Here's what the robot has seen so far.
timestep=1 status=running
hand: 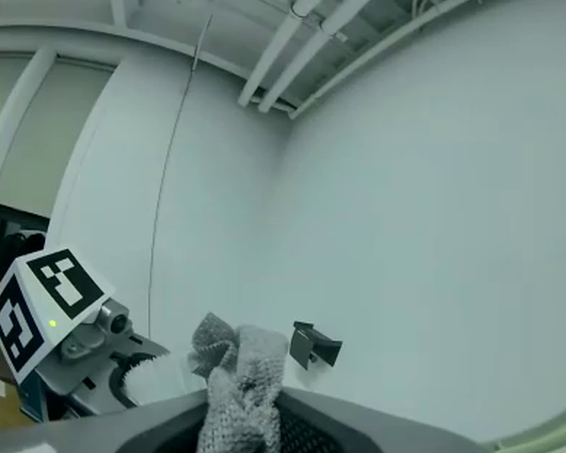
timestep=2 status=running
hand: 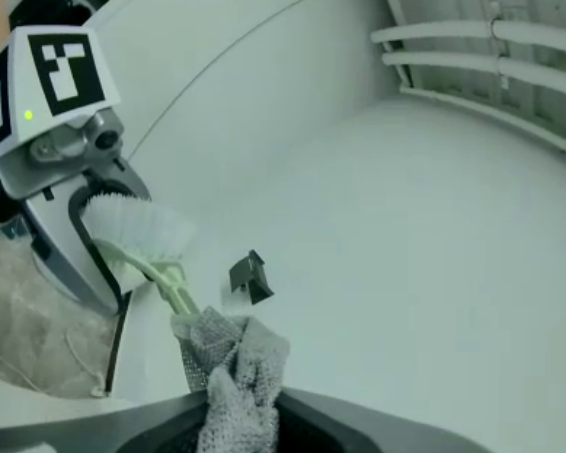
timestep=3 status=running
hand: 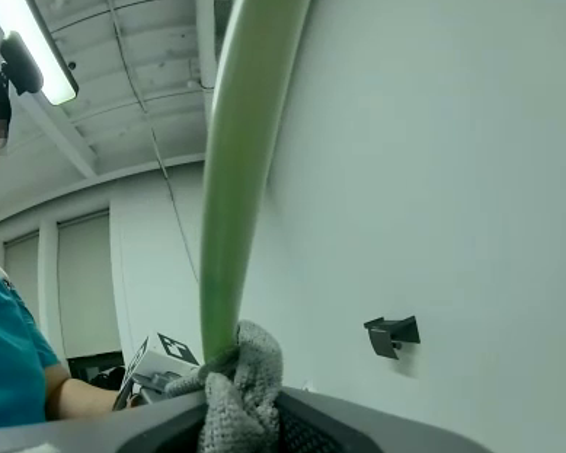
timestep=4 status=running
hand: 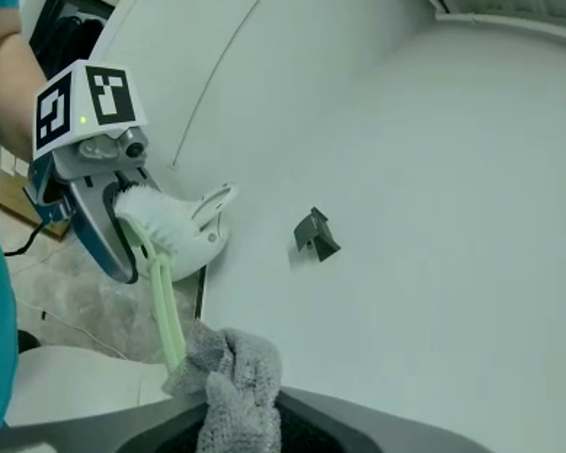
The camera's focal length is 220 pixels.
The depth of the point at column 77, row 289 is 3 feet.
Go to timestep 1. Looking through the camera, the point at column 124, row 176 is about 5 feet away.
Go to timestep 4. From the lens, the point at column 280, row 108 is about 5 feet away.
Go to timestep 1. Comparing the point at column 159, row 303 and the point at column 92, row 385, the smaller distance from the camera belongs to the point at column 92, row 385.
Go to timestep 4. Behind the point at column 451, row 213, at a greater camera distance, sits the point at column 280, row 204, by 2 feet.
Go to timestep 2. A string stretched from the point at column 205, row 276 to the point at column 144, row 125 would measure 4 feet.
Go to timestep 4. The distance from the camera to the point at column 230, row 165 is 6 feet.
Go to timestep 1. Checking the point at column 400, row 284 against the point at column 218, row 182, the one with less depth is the point at column 400, row 284.
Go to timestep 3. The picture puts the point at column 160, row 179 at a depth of 7 feet.
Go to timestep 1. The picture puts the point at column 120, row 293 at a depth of 4 feet.
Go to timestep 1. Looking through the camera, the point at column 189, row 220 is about 5 feet away.
